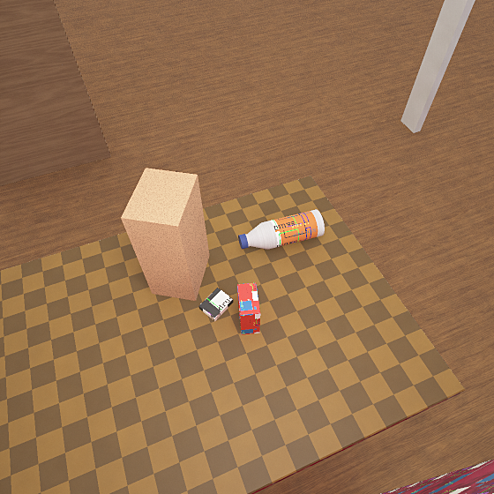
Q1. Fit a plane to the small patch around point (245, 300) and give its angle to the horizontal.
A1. 0 degrees

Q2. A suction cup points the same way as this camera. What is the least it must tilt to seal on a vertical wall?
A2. 54 degrees

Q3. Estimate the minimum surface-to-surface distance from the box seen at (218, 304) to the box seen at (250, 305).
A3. 12 mm

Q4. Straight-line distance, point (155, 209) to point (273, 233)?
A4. 278 mm

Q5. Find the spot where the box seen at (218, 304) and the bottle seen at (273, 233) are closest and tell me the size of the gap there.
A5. 97 mm

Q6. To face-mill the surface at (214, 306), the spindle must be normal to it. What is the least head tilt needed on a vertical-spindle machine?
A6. 0 degrees

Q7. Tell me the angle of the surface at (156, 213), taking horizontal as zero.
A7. 0 degrees

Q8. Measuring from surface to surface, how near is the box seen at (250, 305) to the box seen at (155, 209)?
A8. 83 mm

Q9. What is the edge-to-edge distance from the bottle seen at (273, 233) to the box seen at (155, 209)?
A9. 66 mm

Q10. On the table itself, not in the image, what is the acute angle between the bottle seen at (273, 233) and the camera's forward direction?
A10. 74 degrees

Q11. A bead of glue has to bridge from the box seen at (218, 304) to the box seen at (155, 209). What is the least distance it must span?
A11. 17 mm

